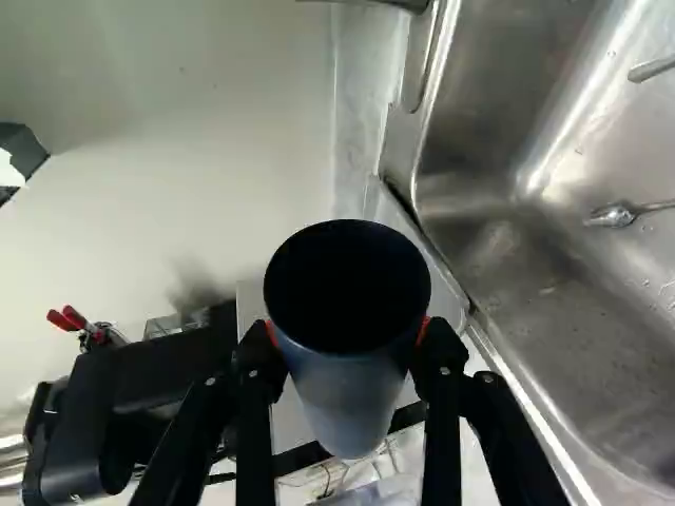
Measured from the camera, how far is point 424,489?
0.262ft

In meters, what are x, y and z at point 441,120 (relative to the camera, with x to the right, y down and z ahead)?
(0.127, -0.193, 0.338)

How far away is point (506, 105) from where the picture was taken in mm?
339

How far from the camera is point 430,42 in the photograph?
0.287 metres

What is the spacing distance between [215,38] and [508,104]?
0.404 meters

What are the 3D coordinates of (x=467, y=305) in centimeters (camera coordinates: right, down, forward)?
(14.7, 5.1, 30.7)

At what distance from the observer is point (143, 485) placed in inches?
3.13

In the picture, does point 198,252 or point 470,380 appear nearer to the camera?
point 470,380

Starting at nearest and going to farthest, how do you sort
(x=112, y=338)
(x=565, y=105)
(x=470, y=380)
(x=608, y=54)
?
(x=470, y=380) < (x=608, y=54) < (x=565, y=105) < (x=112, y=338)

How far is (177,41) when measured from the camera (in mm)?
318

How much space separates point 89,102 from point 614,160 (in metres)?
0.702

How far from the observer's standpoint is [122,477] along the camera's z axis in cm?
41.4

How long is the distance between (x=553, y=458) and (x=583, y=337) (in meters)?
0.132

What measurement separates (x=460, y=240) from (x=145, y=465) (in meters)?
0.710

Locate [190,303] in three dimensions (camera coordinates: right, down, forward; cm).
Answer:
(-41.5, 10.5, 66.8)

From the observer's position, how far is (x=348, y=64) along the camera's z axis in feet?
1.226

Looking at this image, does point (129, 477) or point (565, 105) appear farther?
point (129, 477)

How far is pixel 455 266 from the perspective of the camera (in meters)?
0.346

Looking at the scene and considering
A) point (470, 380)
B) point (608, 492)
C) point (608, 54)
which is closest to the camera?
point (470, 380)

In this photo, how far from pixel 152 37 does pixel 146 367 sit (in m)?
0.530

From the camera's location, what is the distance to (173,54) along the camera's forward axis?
326 mm

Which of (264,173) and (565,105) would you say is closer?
(565,105)

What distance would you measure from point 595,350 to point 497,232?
19.5cm
